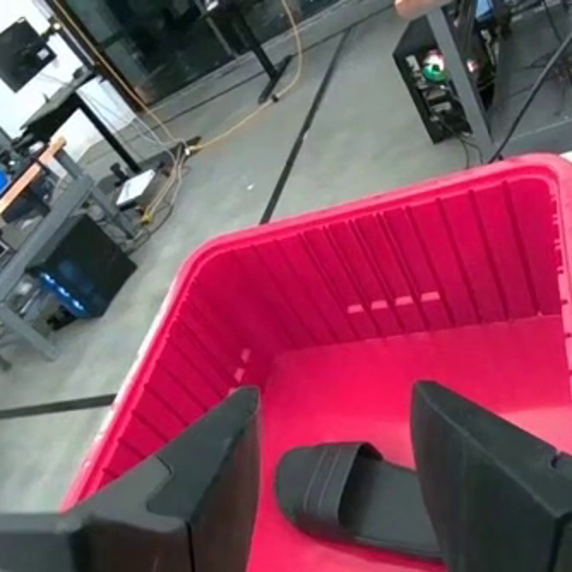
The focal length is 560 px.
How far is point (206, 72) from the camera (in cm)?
563.4
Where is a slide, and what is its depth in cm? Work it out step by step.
Position in the image: (363, 497)
Endpoints: (352, 543), (372, 446)
Size in pixels = sqrt((372 - 352)^2 + (543 - 446)^2) = 99 px
Actual size ≈ 8.6 cm
Distance from the camera = focal length * actual size / size in pixels = 560 * 8.6 / 99 = 48.6 cm
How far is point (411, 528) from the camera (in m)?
0.473
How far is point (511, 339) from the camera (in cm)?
63.1
